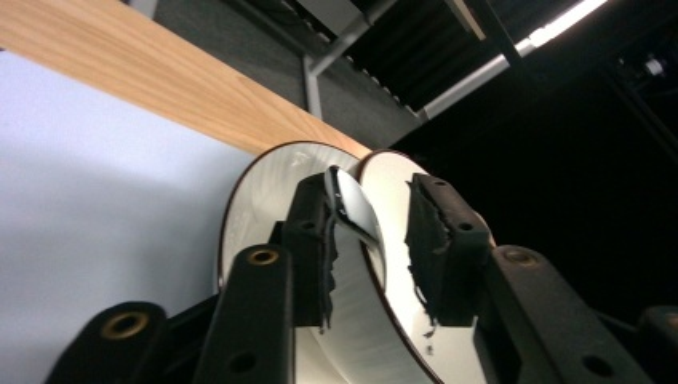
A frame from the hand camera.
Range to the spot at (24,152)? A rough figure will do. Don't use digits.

Twelve centimetres.

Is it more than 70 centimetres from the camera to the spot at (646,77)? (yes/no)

Yes.

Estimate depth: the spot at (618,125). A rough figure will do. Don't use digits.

One hundred ten centimetres.

